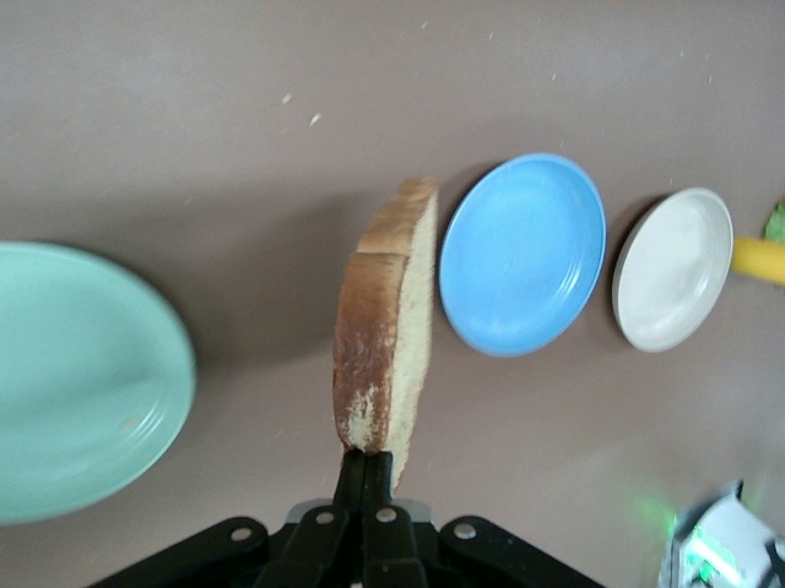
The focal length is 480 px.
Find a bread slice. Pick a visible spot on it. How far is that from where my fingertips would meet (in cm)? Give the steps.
Where the fingertips would meet: at (366, 478), depth ≈ 16.4 cm
Bread slice: at (385, 305), depth ≈ 13.9 cm
Ahead = object depth - fingertip depth = 13.9 - 16.4 = -2.5 cm
Right of the fingertips ≈ 0.7 cm
Down from the fingertips ≈ -6.0 cm
Straight-line distance = √(ahead² + right² + down²) = √((-2.5)² + 0.7² + (-6.0)²) = 6.5 cm
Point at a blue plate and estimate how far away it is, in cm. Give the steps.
Location: (524, 241)
Edge pixels: (475, 348), (569, 161)
Span in pixels = √((569 - 475)² + (348 - 161)²) = 209 px
Real span ≈ 20.3 cm
Depth = focal length · real span / span in pixels = 480 · 20.3 / 209 = 46.6 cm
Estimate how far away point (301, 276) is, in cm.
39.6
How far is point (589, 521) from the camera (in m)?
0.70
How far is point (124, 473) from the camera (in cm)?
36.8
